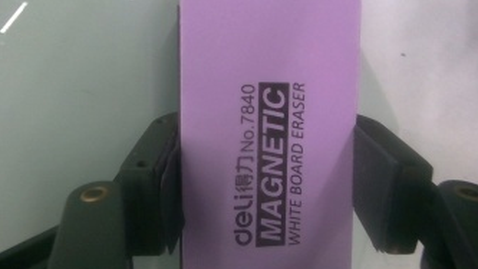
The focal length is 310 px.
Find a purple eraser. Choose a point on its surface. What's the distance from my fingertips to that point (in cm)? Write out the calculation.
Where the fingertips would meet: at (259, 137), depth: about 11.4 cm
Purple eraser: at (269, 20), depth: about 8.4 cm
Forward = object depth - fingertip depth = 8.4 - 11.4 = -3.0 cm
Right of the fingertips: about 0.0 cm
Down from the fingertips: about -3.3 cm
Total distance = sqrt(forward^2 + right^2 + down^2) = sqrt((-3.0)^2 + 0.0^2 + (-3.3)^2) = 4.5 cm
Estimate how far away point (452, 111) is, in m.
0.251
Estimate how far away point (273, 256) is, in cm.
8.7
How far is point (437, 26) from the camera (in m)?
0.292
